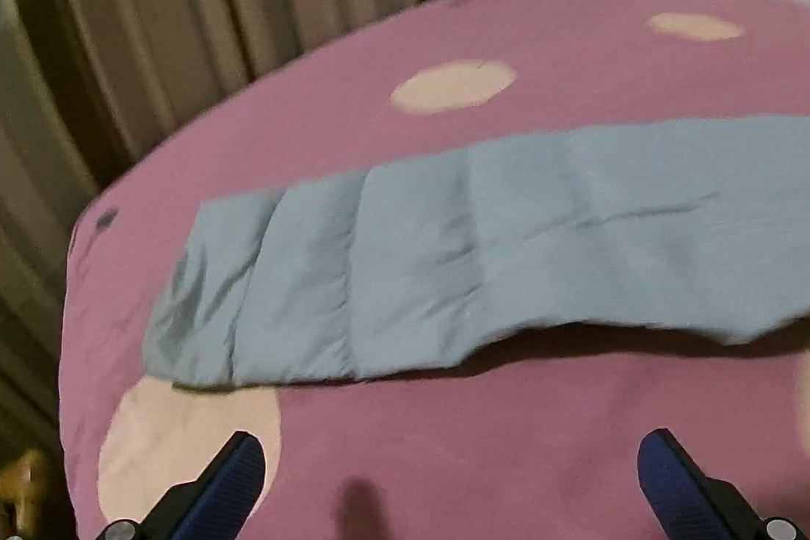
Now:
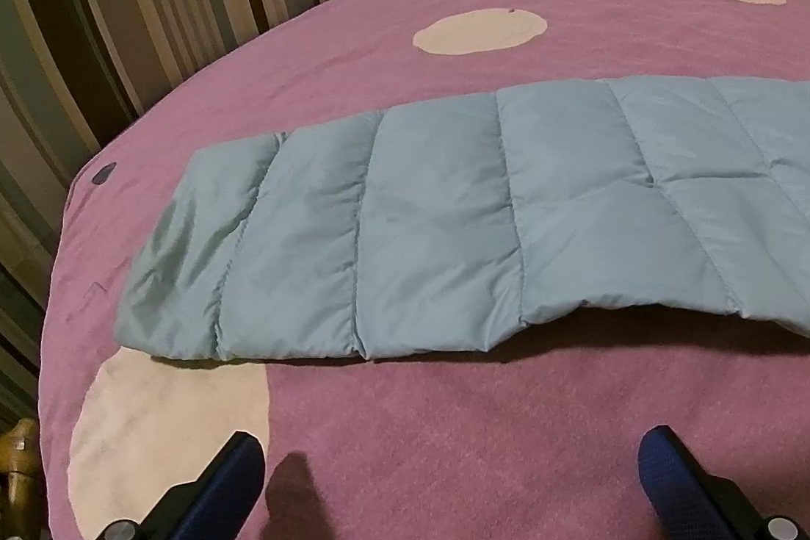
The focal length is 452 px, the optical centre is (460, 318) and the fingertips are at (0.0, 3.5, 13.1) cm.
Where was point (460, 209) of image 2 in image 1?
[433, 252]
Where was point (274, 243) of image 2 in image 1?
[278, 287]
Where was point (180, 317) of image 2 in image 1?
[199, 350]
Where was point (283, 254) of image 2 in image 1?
[287, 296]
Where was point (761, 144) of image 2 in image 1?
[693, 182]
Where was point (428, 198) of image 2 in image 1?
[407, 245]
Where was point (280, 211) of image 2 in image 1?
[282, 259]
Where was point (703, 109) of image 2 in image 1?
[644, 154]
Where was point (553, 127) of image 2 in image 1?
[511, 180]
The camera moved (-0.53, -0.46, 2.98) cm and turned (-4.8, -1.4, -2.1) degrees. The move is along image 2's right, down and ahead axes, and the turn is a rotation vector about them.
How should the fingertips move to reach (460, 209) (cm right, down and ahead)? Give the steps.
Match in image 1: (433, 252)
Lens distortion: too large to triangulate
Depth by eye ≈ 14.0 cm
Right of the camera = (x - centre x) × depth / focal length = (460 - 460) × 14.0 / 452 = 0.0 cm
Down from the camera = (y - centre y) × depth / focal length = (209 - 318) × 14.0 / 452 = -3.4 cm
Offset = (right, down, depth) - fingertips = (0.0, -3.4, 14.0) - (0.0, 3.5, 13.1) = (0.0, -6.9, 0.9) cm
Between the fingers? no
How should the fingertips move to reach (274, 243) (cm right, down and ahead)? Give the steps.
Match in image 1: (278, 287)
Lens distortion: small
With the camera's turn undone = (278, 287) rotated by (4.8, 1.4, 2.1) degrees = (291, 243)
Shift in x = 291 - 274 = 17 px
Pixels from centre = 291 - 460 = -169 px
Depth = (focal length × move right - pixels from centre × move ahead) / shift = (452 × (-0.53) - (-169) × 2.98) / 17 = (-239.56 - (-503.62)) / 17 = 264.06 / 17 = 15.5 cm
Right of the camera ≈ -6.9 cm
Down from the camera ≈ -2.8 cm
Offset = (right, down, depth) - fingertips = (-6.9, -2.8, 15.5) - (0.0, 3.5, 13.1) = (-6.9, -6.3, 2.4) cm
Between the fingers? no
